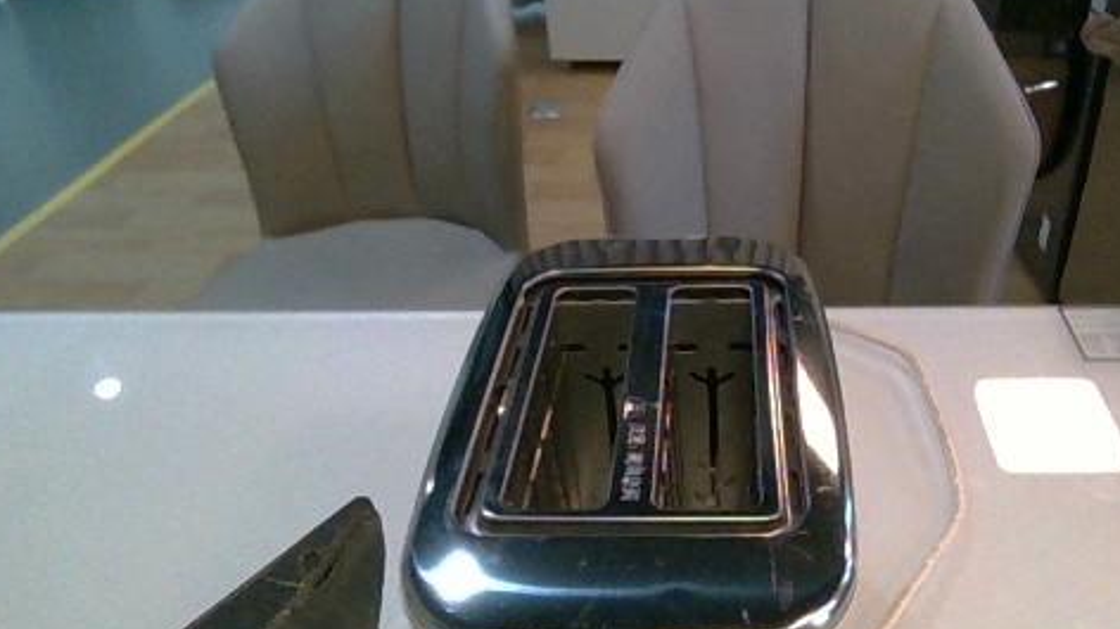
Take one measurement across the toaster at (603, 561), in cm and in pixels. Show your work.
Physical span ≈ 14.1 cm
Endpoints: (404, 561), (855, 561)
Span in the image = 855 - 404 = 451 px
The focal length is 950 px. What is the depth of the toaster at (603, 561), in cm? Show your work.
Distance from the camera = focal length · physical span / span in the image = 950 · 14.1 / 451 = 29.7 cm
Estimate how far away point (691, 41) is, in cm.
108.8
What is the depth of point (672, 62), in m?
1.073
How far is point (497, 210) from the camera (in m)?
1.418
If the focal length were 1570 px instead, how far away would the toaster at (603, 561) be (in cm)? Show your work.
Distance from the camera = focal length · physical span / span in the image = 1570 · 14.1 / 451 = 49.1 cm
